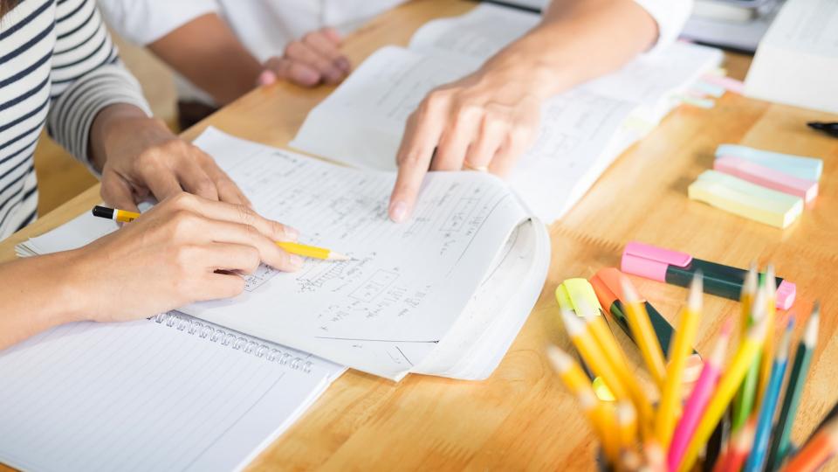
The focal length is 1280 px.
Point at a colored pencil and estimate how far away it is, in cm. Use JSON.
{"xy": [677, 365], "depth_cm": 59.8}
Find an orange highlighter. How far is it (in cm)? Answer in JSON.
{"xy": [658, 322], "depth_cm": 80.4}
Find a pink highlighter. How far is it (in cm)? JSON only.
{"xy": [689, 267], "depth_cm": 85.8}
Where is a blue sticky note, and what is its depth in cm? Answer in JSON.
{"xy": [776, 161], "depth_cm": 98.9}
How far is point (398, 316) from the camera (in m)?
0.81
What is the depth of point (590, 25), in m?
1.10
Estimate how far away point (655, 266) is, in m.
0.86
